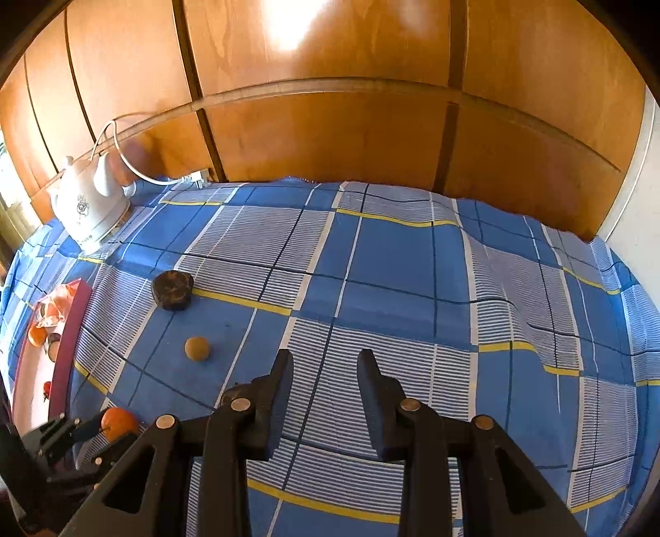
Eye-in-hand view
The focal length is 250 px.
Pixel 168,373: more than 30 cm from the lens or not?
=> no
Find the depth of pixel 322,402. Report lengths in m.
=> 0.188 m
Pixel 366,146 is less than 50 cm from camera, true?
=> yes
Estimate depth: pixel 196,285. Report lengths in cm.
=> 26.7 cm
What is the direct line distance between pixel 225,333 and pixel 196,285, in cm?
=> 8.0 cm
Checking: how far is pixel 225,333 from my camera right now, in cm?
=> 23.0 cm
